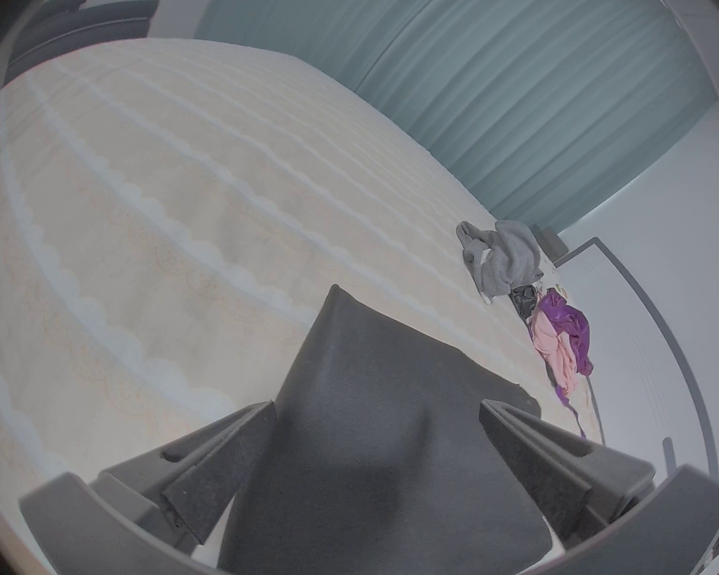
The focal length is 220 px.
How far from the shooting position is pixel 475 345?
0.255 m

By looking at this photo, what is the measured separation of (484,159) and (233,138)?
1.493 meters

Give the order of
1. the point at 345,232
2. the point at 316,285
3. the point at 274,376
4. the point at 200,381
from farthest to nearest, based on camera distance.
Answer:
the point at 345,232 → the point at 316,285 → the point at 274,376 → the point at 200,381

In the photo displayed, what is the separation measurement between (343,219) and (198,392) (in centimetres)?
20.4

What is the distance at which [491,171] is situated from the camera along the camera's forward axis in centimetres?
121.2

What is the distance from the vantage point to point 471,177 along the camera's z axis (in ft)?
4.208

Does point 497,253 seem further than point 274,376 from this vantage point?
Yes

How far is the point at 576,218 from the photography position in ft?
3.759

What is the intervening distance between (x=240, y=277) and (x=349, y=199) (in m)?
0.176

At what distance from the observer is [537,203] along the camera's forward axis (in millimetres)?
1226

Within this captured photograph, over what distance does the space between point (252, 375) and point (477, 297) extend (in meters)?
0.336

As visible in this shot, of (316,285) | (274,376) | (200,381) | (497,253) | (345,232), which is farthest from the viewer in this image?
(497,253)

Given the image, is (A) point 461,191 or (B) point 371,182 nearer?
(B) point 371,182

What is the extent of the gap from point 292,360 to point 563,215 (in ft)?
6.371

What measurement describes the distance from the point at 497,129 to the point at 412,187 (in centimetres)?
119.0

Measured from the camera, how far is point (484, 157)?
46.23 inches

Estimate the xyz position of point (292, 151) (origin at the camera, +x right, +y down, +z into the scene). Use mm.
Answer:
(-89, -177, 261)

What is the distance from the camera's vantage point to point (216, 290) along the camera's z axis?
0.419 feet

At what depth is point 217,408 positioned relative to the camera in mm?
95

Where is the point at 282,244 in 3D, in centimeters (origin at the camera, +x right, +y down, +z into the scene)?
(-6.3, -3.5, 17.6)

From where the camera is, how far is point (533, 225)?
53.14 inches

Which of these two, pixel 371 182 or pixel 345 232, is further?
pixel 371 182

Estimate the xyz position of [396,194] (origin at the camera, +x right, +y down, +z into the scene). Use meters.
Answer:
(0.062, -0.162, 0.368)
